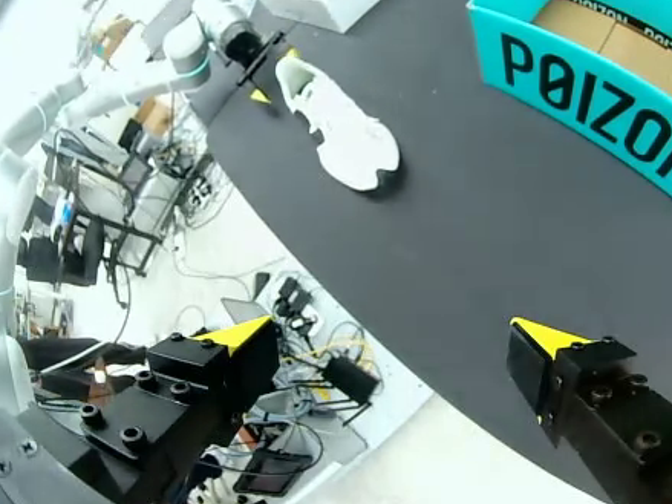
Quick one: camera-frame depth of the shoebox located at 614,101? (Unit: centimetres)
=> It's 22.9 centimeters away.
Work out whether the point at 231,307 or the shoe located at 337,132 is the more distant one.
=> The more distant is the point at 231,307.
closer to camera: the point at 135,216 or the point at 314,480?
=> the point at 314,480
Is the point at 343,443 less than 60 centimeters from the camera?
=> No.
